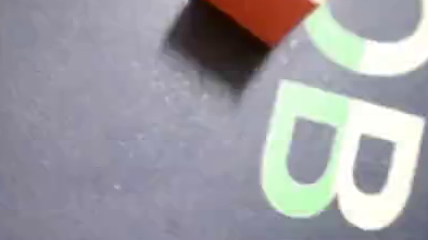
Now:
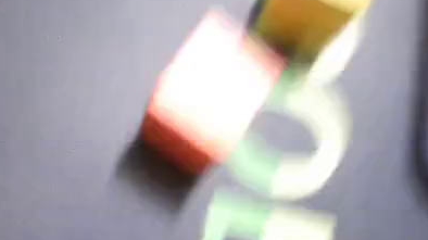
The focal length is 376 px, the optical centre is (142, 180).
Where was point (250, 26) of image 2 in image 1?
out of view
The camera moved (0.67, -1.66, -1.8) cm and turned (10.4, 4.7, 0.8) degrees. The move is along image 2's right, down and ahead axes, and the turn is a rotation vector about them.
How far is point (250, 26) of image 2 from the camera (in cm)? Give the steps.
Match in image 1: out of view, so can't triangulate
Depth by eye ~ 14.7 cm
